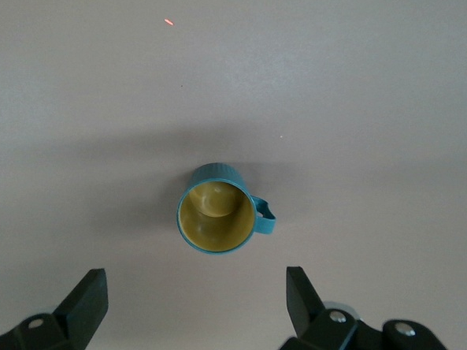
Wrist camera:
Sideways distance, fingertips to the handle at x=265, y=223, in mm?
63 mm right
How far am I from the cup at x=219, y=216, measured at the fingertips, in mm?
approximately 238 mm
Question for the scene: gripper goes 100 mm ahead in its facing direction — is the handle at x=265, y=223 still beyond it? (yes/no)
yes
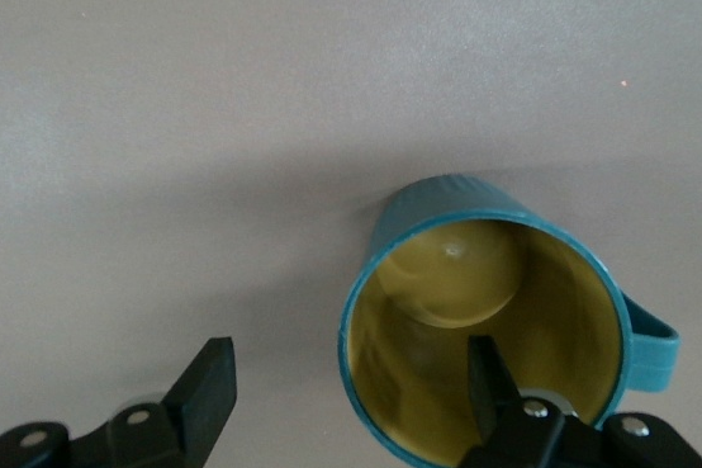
Sideways distance, fingertips to the handle at x=654, y=340, in mm?
91 mm right
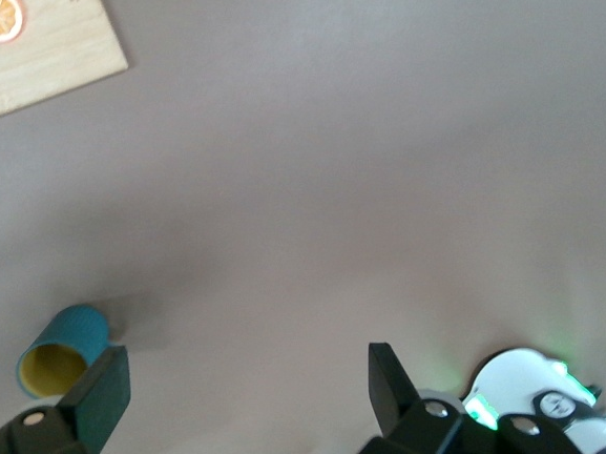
Sideways distance, fingertips to the cup at x=75, y=338, in mm?
222 mm left
